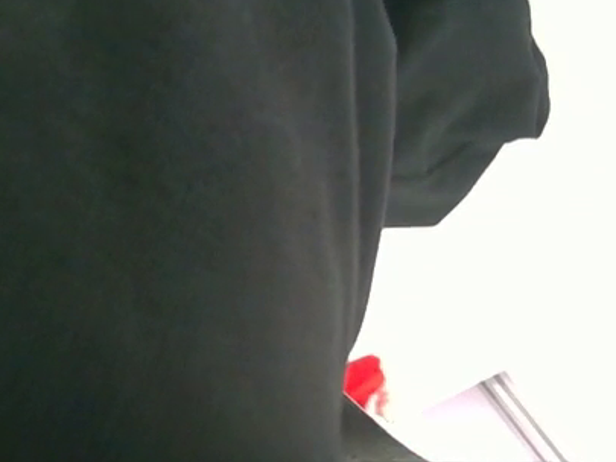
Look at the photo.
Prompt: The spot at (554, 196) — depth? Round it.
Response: 46 cm

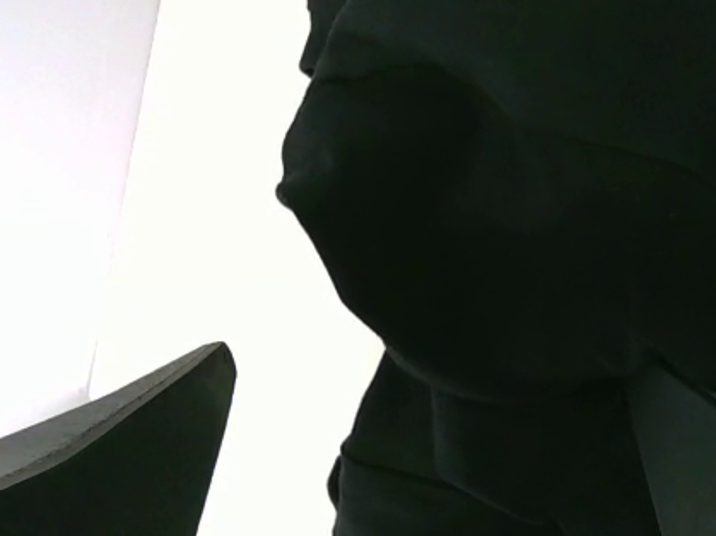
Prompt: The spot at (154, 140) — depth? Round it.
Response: 32 cm

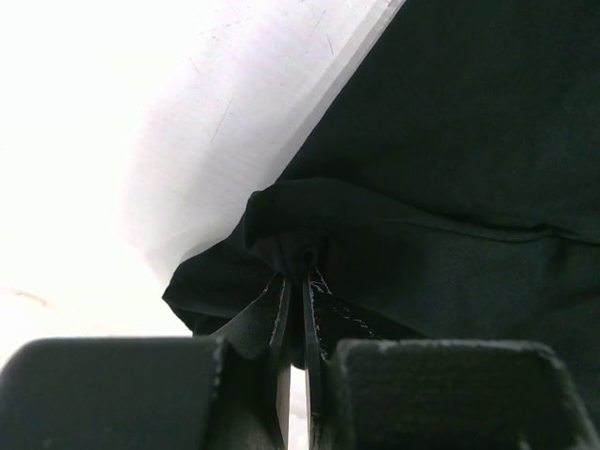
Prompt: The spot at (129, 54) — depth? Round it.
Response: 14 cm

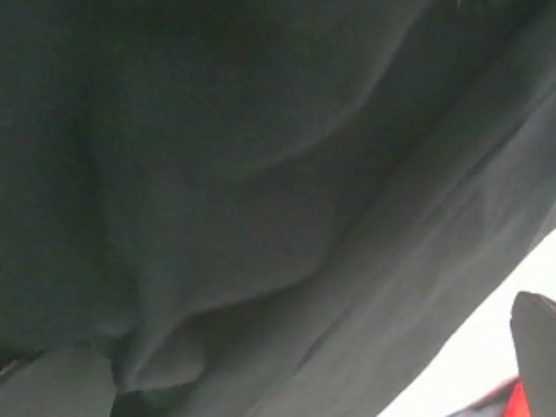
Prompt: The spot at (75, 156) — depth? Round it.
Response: 12 cm

